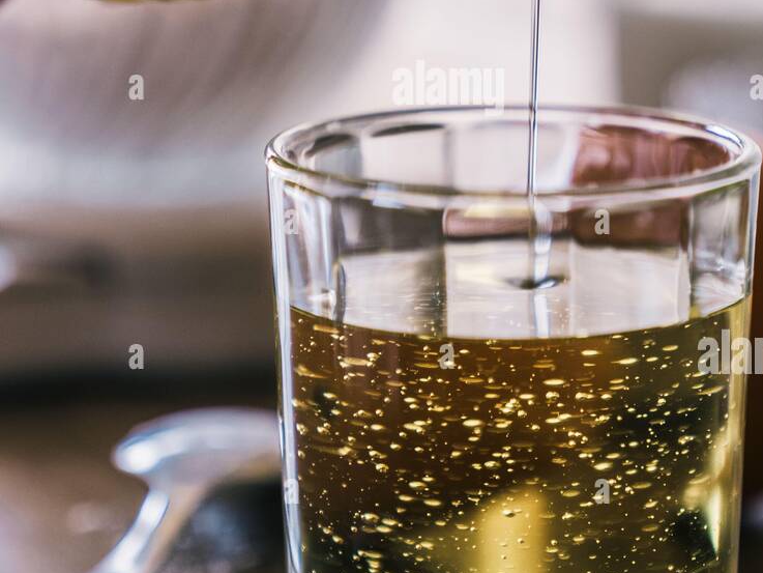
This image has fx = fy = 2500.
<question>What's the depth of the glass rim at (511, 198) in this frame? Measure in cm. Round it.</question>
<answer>33 centimetres</answer>
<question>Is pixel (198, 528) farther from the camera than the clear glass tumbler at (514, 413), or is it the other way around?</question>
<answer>Pixel (198, 528)</answer>
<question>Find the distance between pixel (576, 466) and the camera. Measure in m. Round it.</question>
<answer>0.34 metres</answer>
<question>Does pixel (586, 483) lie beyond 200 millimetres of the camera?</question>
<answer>Yes</answer>
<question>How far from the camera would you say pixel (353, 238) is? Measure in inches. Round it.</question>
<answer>14 inches</answer>
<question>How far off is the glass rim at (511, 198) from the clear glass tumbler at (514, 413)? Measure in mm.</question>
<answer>31 millimetres</answer>
